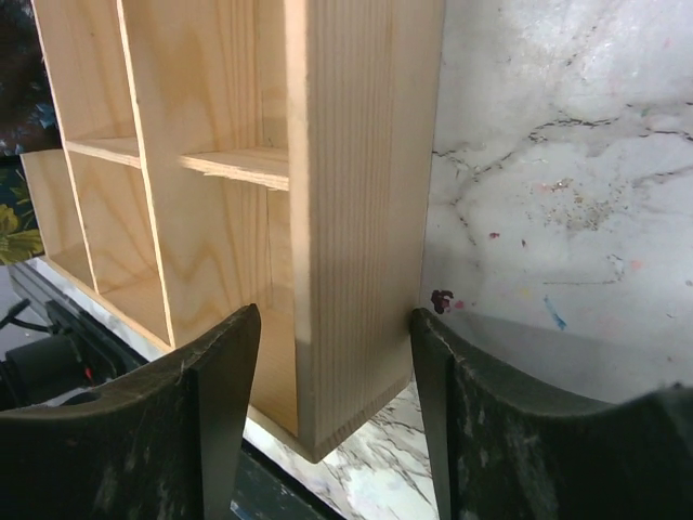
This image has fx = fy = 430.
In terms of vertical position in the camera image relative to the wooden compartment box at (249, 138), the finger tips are further down.
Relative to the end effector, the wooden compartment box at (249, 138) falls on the left.
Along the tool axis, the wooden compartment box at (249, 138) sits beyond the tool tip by 51 millimeters.
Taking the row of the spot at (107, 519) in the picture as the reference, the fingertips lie above it.
